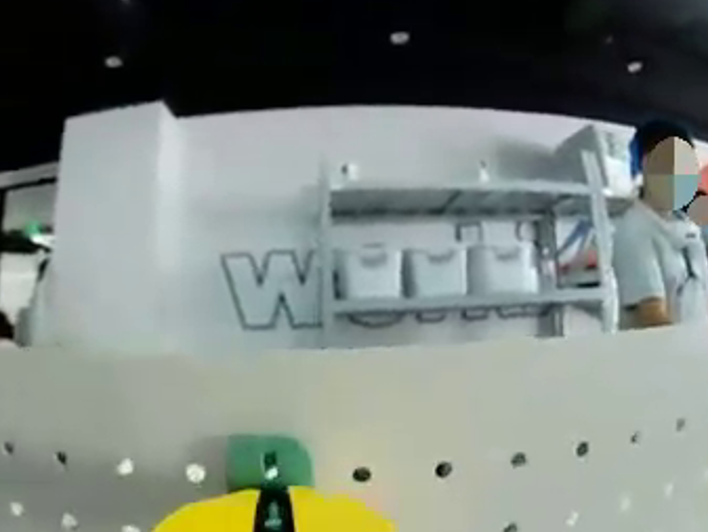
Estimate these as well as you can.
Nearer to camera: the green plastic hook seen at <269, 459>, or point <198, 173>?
The green plastic hook seen at <269, 459> is closest.

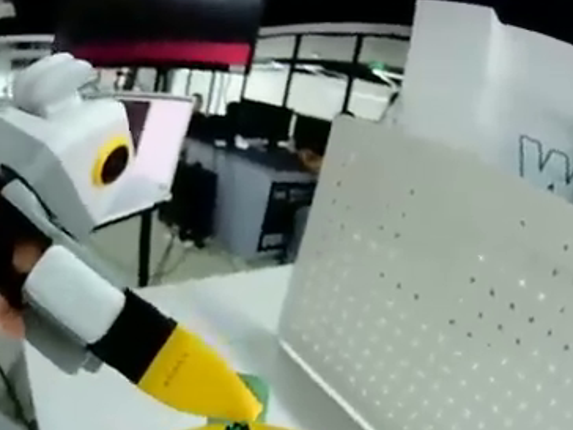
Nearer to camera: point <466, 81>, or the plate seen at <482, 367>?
The plate seen at <482, 367> is closest.

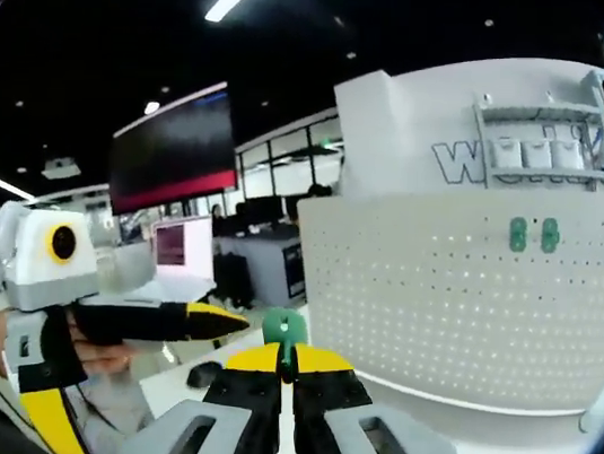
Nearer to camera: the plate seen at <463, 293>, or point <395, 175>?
The plate seen at <463, 293> is closest.

